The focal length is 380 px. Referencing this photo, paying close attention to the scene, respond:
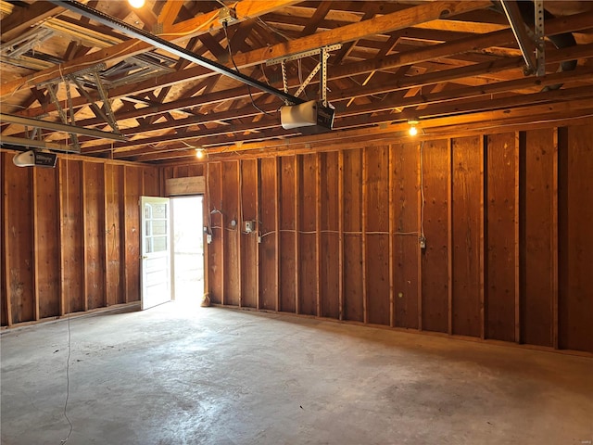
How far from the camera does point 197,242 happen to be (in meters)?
13.9

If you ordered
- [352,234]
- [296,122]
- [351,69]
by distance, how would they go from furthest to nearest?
[352,234] → [351,69] → [296,122]

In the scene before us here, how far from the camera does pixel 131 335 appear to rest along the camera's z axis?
540 centimetres

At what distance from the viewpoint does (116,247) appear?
7344mm

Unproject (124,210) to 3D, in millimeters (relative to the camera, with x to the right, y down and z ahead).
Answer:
(-3336, -225, 7414)

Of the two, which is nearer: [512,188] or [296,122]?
[296,122]

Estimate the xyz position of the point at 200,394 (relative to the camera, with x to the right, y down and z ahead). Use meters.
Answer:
(-0.88, 1.58, 3.52)

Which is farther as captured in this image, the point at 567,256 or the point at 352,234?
the point at 352,234

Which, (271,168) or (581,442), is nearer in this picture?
(581,442)

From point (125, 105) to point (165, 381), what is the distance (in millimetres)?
3288

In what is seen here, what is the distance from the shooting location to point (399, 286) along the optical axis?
5.52m

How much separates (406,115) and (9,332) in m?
6.34

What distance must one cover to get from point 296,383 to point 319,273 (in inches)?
101

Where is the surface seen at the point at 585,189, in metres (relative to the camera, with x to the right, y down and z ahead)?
(3.32, -0.38, 4.39)

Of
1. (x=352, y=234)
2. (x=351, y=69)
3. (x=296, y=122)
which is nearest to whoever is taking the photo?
(x=296, y=122)

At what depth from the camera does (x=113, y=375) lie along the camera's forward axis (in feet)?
13.1

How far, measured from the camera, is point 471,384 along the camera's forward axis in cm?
368

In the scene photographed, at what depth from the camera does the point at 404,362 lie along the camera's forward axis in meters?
4.27

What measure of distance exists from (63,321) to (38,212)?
1.82m

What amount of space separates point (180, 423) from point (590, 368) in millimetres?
4143

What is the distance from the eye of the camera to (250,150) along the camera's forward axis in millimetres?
6691

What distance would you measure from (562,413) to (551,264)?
2005mm

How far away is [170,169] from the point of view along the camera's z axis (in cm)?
784
